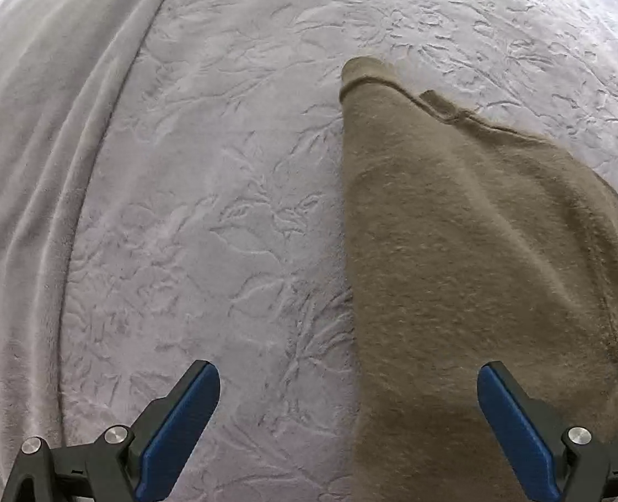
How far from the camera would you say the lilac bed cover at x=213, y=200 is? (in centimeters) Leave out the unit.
21.2

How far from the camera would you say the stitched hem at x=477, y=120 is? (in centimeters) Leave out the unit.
20.5

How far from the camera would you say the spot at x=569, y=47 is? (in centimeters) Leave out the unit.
27.0

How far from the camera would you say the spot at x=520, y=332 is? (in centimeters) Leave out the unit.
13.9

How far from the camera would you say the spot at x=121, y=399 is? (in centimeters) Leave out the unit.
17.3

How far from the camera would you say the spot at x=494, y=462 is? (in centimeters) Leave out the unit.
12.2

